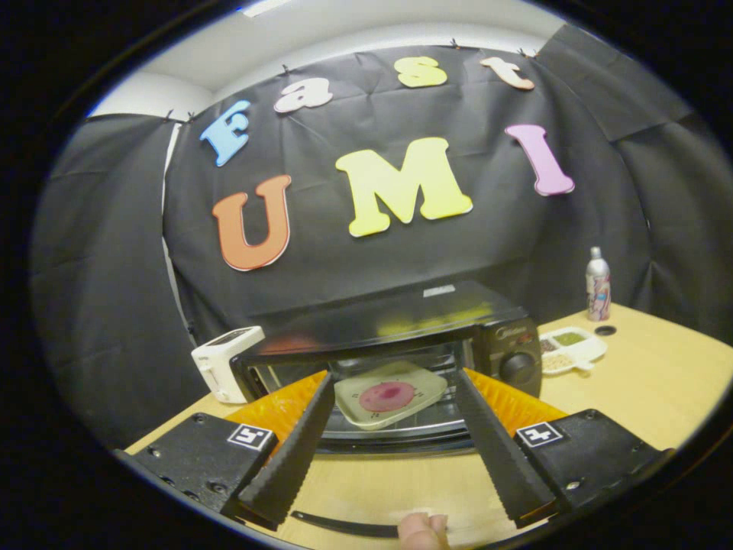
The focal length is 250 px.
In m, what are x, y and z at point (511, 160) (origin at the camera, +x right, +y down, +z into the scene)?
(0.412, -0.384, 0.547)

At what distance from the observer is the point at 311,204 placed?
0.652 metres

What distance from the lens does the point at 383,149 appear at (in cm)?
62.2

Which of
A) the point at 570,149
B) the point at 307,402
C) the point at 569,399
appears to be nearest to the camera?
the point at 307,402

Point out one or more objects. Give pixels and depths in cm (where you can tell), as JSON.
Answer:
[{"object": "white divided dish", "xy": [572, 347], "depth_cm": 33.6}, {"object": "oven", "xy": [389, 324]}, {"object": "pale plate", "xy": [389, 395], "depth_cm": 31.7}, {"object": "spray bottle", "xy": [596, 283], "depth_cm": 37.3}]

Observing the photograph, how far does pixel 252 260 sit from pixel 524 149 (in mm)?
921

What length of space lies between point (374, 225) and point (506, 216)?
1.188 feet

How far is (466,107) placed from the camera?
0.558 metres

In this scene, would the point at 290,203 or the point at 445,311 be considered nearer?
the point at 445,311

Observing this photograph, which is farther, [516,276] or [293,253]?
[293,253]

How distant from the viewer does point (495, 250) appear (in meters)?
0.581

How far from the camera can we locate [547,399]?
25.0 centimetres

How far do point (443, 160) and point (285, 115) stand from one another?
1.892 feet

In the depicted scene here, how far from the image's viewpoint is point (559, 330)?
17.26 inches

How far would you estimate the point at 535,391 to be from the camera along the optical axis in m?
0.189

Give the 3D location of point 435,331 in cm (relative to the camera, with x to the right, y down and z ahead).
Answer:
(6.4, 6.1, 21.7)

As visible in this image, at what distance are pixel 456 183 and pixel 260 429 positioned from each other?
69.1 centimetres

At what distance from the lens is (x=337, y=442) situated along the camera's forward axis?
25.7 cm
